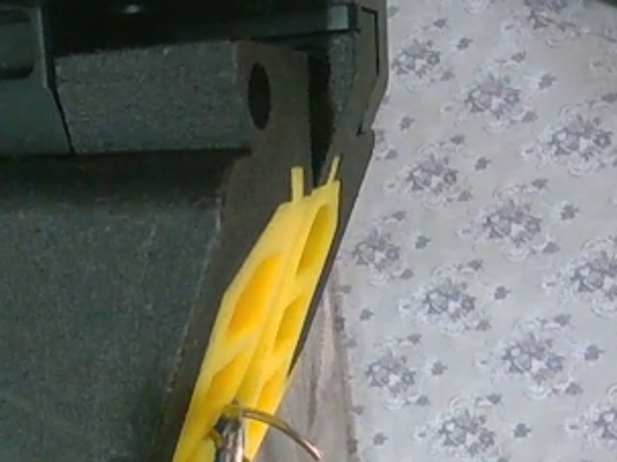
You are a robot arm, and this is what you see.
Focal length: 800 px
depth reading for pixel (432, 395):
73 cm.
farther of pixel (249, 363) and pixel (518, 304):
Pixel (518, 304).
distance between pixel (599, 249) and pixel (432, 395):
19 cm.
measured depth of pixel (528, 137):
72 cm.
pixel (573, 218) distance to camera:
69 cm.
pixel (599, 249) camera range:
68 cm.
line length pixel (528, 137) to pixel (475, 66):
9 cm.
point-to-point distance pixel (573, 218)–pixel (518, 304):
8 cm.
